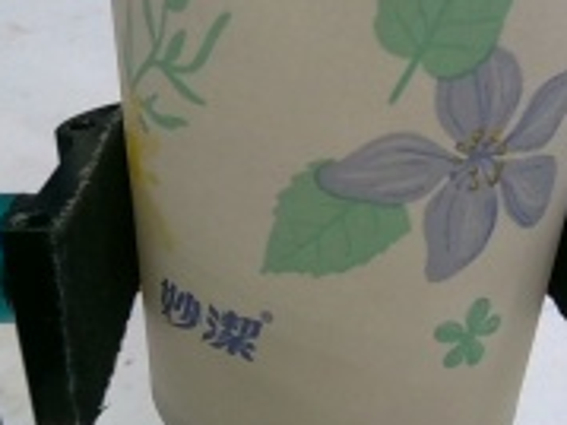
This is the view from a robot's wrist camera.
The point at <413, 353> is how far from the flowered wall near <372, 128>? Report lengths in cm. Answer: Roughly 2.9 cm.
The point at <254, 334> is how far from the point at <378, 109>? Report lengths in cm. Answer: Roughly 3.1 cm.
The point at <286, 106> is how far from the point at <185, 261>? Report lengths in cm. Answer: Roughly 2.5 cm.
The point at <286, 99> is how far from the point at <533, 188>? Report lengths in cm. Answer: Roughly 3.1 cm.
